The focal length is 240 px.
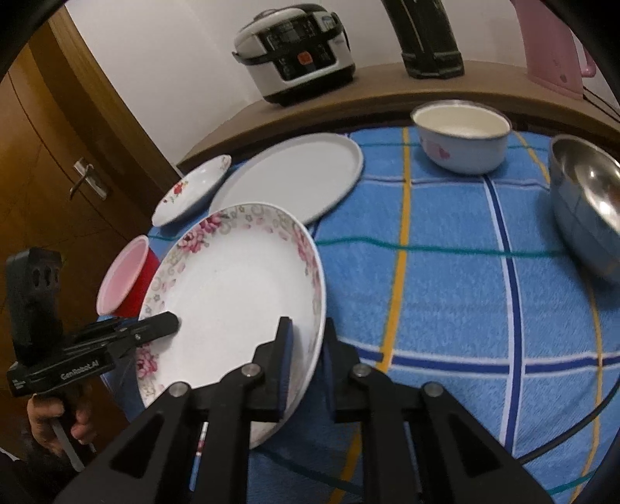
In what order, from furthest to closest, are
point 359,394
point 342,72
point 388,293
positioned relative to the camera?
1. point 342,72
2. point 388,293
3. point 359,394

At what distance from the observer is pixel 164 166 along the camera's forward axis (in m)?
0.47

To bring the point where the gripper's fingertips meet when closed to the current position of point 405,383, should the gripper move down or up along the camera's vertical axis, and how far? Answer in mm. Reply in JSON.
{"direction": "down", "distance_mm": 26}

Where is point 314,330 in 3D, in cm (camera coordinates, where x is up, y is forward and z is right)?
(-3.3, 11.4, 0.6)

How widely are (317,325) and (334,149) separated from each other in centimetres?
24.4

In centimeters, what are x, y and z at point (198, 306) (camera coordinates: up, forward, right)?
(-3.4, 17.8, -8.5)

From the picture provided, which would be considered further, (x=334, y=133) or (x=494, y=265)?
(x=334, y=133)

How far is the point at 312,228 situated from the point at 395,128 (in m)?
0.20

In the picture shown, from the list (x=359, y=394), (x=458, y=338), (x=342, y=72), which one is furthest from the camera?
(x=342, y=72)

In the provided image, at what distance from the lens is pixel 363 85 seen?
12.58 inches

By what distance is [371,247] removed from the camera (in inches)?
6.58

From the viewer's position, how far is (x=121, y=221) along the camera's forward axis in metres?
0.55

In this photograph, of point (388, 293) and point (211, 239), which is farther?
point (211, 239)

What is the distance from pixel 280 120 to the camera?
1.116 feet

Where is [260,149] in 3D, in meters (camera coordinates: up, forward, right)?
(0.216, 0.404, -0.079)

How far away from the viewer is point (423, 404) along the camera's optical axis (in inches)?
2.36

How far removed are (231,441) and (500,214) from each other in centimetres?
21.0

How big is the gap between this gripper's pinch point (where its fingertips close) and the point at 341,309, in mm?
31

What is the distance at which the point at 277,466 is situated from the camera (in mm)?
96

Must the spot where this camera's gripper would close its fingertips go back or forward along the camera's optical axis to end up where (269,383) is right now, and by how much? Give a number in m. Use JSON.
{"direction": "back", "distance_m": 0.055}

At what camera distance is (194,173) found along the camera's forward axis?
16.41 inches

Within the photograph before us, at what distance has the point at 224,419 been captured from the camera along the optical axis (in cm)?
5.5

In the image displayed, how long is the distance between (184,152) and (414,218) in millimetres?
596

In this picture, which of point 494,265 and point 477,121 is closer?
point 494,265

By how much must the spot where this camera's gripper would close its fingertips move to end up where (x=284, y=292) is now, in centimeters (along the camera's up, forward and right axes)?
(1.9, 1.7, -1.3)

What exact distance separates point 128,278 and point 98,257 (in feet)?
1.31
